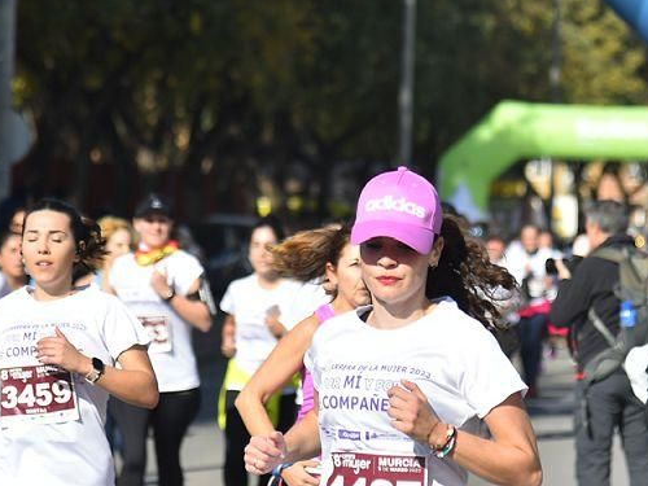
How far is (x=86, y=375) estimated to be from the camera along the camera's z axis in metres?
6.14

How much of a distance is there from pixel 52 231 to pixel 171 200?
41530mm

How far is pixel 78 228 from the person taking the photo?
21.3 ft

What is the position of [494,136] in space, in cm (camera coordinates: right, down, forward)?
(326, -203, 3905)

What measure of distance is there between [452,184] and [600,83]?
2427 cm

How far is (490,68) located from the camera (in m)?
52.9

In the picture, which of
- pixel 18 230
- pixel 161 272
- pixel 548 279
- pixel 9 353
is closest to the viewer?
pixel 9 353

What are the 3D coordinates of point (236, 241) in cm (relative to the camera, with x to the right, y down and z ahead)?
(-141, -2, 3294)

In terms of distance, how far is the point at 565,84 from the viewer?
205 feet

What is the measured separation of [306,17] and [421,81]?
1405 centimetres

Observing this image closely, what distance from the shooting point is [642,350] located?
8281 mm

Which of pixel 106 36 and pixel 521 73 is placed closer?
pixel 106 36

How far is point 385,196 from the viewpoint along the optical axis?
15.2 feet

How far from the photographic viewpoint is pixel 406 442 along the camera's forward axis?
4.66 metres

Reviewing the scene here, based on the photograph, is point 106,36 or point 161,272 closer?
point 161,272

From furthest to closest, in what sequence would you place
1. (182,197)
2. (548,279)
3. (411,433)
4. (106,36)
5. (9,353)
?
(182,197) → (106,36) → (548,279) → (9,353) → (411,433)

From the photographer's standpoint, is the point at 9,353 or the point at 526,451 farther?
the point at 9,353

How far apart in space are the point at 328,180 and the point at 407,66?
35.9 feet

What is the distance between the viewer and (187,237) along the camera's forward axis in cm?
2384

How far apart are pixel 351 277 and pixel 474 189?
32.1 meters

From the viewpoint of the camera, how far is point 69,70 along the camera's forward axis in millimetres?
35331

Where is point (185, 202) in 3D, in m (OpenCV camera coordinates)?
(-3.47, -1.01, 51.52)

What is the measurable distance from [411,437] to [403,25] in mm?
43970
